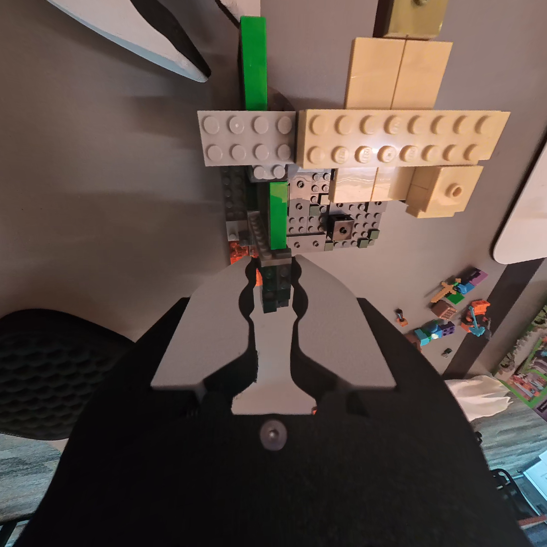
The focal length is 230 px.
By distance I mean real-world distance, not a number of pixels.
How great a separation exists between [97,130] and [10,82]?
0.131 ft

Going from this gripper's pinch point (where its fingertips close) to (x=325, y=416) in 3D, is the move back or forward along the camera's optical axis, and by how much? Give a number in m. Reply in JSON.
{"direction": "back", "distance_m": 0.090}

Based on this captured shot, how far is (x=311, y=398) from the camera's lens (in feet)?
1.130

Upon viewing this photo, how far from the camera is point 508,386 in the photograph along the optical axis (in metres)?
0.370

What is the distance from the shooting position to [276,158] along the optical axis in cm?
8.3

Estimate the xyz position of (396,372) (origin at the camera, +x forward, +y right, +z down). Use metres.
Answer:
(0.066, 0.035, 0.029)

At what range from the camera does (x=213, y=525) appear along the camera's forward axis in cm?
3.8

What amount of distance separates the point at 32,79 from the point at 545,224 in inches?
16.25

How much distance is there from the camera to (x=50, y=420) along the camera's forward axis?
24.1 cm

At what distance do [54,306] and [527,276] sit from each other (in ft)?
1.616

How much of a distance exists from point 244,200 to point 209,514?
0.161 meters

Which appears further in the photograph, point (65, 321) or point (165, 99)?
point (65, 321)

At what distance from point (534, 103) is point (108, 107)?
28.8cm

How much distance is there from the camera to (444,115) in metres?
0.072

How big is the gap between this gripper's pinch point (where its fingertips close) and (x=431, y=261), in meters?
0.185

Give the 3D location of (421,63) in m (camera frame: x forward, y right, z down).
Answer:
(0.072, 0.047, -0.066)

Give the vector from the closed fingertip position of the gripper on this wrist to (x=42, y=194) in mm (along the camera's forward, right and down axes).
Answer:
(5, -151, -43)

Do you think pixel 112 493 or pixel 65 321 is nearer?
pixel 112 493

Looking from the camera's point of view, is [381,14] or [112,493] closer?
[112,493]

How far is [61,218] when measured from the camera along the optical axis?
0.159 metres

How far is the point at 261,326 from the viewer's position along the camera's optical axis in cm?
24.6

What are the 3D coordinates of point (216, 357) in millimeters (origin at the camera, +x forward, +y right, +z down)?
(70, -17, 26)

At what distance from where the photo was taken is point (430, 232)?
21.4 cm

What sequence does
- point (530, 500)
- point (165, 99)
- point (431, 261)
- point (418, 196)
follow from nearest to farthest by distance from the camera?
1. point (418, 196)
2. point (165, 99)
3. point (431, 261)
4. point (530, 500)

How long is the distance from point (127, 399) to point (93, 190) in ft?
0.498

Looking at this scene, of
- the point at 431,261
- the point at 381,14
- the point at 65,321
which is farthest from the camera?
the point at 431,261

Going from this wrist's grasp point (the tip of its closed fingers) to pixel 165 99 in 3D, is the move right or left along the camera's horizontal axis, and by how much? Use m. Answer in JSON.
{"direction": "left", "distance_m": 0.063}
